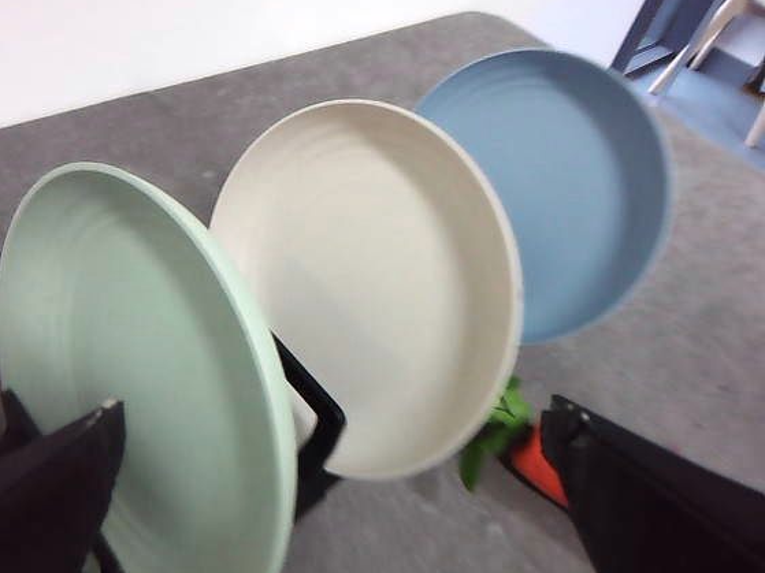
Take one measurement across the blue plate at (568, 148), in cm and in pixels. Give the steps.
Physical size: about 18.7 cm
Edges: (506, 53), (621, 300)
Size in the image = sqrt((621 - 506)^2 + (300 - 53)^2) = 272 px
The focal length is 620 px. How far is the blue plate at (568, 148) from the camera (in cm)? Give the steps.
Distance = focal length * physical size / size in the image = 620 * 18.7 / 272 = 42.6 cm
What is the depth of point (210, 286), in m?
0.248
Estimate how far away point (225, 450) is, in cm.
26.2
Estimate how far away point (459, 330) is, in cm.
31.1
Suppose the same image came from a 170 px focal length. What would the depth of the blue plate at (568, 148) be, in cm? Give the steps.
Distance = focal length * physical size / size in the image = 170 * 18.7 / 272 = 11.7 cm
